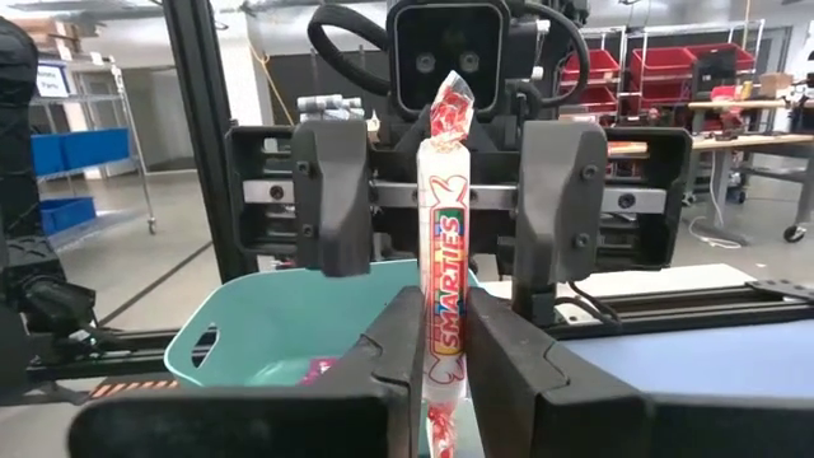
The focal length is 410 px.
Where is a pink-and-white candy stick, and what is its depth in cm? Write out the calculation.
Location: (445, 218)
Edge pixels: (418, 264), (467, 265)
Span in pixels = √((467 - 418)² + (265 - 264)²) = 49 px
Real span ≈ 1.2 cm
Distance from the camera = focal length × real span / span in pixels = 410 × 1.2 / 49 = 10.0 cm
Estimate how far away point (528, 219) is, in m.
0.102
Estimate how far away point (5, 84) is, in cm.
42.5
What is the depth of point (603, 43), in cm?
394.6
